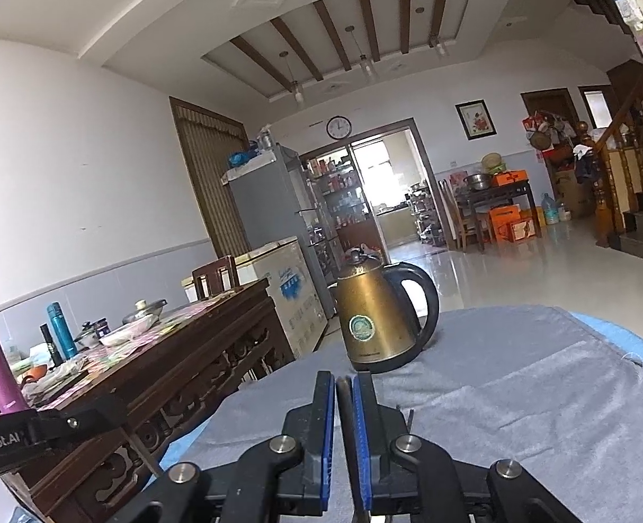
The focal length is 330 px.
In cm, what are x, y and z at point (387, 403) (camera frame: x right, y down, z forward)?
(10.8, 23.3, 49.3)

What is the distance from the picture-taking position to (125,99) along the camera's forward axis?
1.974 meters

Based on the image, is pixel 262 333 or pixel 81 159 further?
pixel 81 159

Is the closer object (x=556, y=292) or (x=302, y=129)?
(x=556, y=292)

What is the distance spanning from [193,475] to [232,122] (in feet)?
14.104

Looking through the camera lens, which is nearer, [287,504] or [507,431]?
[287,504]

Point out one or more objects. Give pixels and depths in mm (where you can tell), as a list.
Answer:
- dark slim utensil handle (346, 419)
- dark carved wooden table (184, 361): 674 mm

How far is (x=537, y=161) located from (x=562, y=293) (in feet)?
10.355

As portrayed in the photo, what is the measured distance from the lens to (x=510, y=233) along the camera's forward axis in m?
3.682

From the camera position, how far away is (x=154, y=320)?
91.9 cm

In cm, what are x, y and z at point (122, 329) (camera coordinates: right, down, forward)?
(-60.9, 19.0, 84.4)

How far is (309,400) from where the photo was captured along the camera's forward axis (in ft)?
1.952

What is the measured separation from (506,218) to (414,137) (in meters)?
1.750

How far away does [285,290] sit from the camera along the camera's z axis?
89.81 inches

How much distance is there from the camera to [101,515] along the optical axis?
0.317m

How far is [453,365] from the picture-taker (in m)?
0.532

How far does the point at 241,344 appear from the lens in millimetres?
925

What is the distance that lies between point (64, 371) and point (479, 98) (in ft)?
17.409
